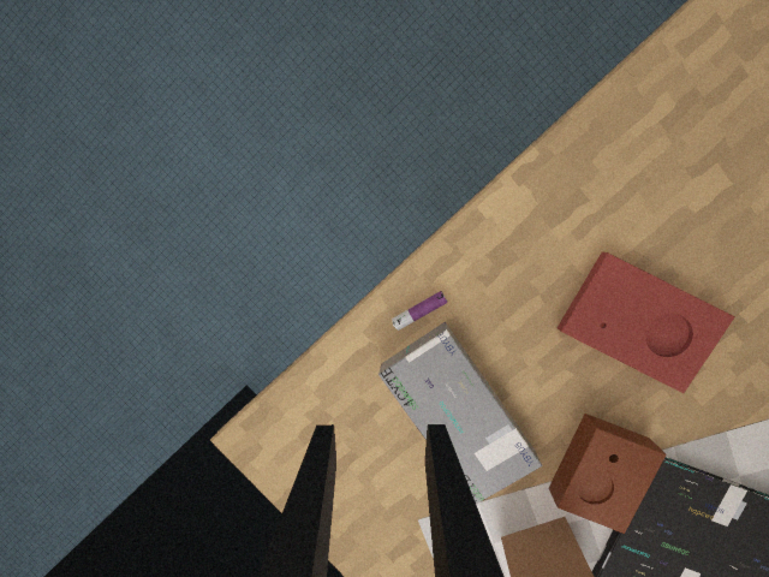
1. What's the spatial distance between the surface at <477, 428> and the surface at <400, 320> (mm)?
98
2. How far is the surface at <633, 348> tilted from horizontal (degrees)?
0
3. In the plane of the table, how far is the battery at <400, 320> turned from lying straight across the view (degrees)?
31
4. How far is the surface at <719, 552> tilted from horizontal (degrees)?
0
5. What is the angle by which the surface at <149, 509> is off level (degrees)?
90
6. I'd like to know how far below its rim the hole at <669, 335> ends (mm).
5
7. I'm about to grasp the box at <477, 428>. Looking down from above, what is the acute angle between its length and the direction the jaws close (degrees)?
55
